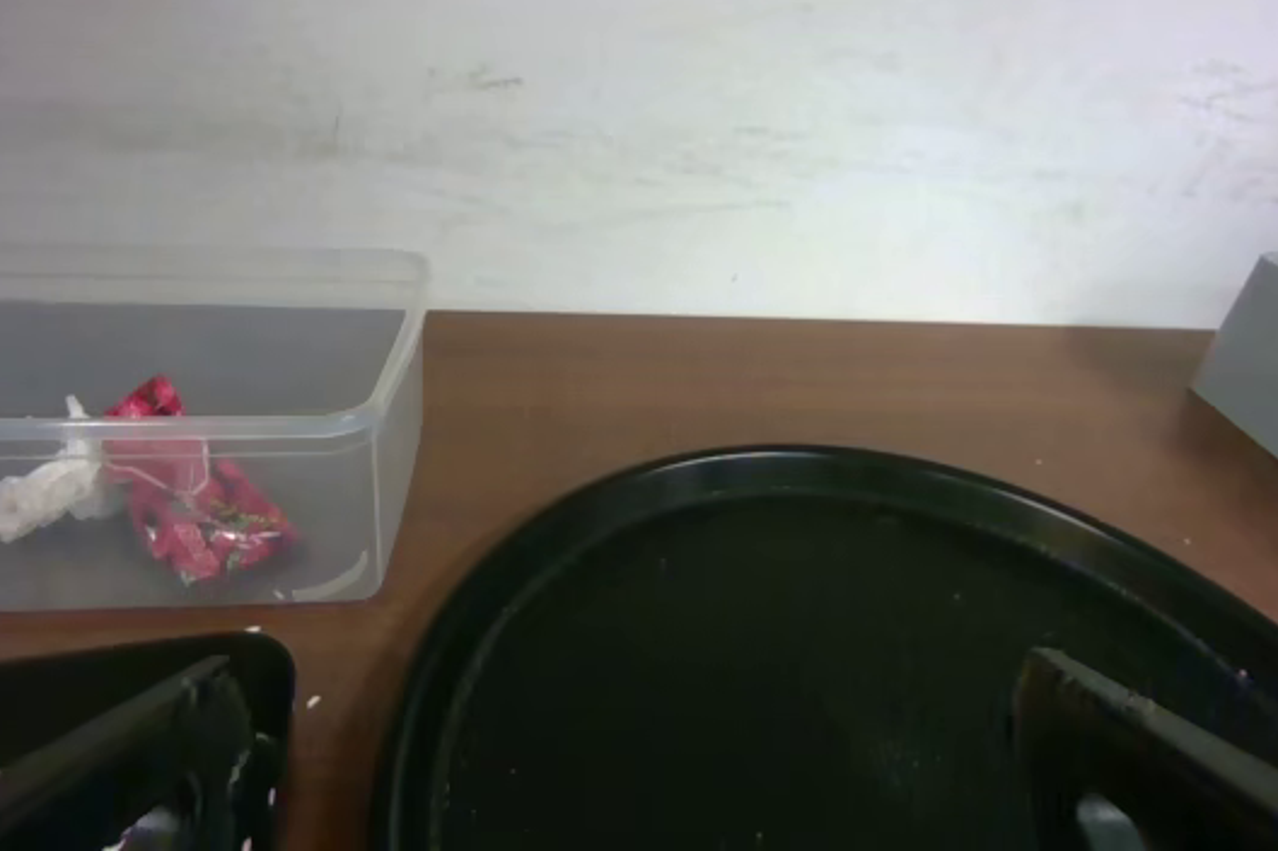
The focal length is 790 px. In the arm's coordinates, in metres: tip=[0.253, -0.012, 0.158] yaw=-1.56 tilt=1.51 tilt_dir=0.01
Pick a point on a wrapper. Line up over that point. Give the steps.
Wrapper: at (189, 504)
Where the gripper would land: below the picture
Offset right in the picture ≈ -0.162 m
Offset up in the picture ≈ 0.171 m
Picture right, in the arm's axes = (cos(yaw), sin(yaw)) = (cos(-1.56), sin(-1.56)) = (0.011, -1.000)
Picture up, in the arm's axes = (-sin(yaw), cos(yaw)) = (1.000, 0.011)
Move = offset right · picture right + offset up · picture up = -0.162 · (0.011, -1.000) + 0.171 · (1.000, 0.011) = (0.169, 0.164) m
Target = tip + move = (0.253, -0.012) + (0.169, 0.164) = (0.422, 0.152) m
Length of the move = √(0.169² + 0.164²) = 0.235 m
Lined up before the move (within 0.02 m)? 0.235 ≥ 0.02, so no
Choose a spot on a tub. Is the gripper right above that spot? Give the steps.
Tub: at (298, 395)
Where the gripper would land: below the picture
Offset right in the picture ≈ -0.192 m
Offset up in the picture ≈ 0.341 m
Picture right, in the arm's axes = (cos(yaw), sin(yaw)) = (cos(-1.56), sin(-1.56)) = (0.011, -1.000)
Picture up, in the arm's axes = (-sin(yaw), cos(yaw)) = (1.000, 0.011)
Move = offset right · picture right + offset up · picture up = -0.192 · (0.011, -1.000) + 0.341 · (1.000, 0.011) = (0.339, 0.196) m
Target = tip + move = (0.253, -0.012) + (0.339, 0.196) = (0.592, 0.184) m
Length of the move = √(0.339² + 0.196²) = 0.392 m
Lined up (within 0.02 m)? 0.392 ≥ 0.02, so no
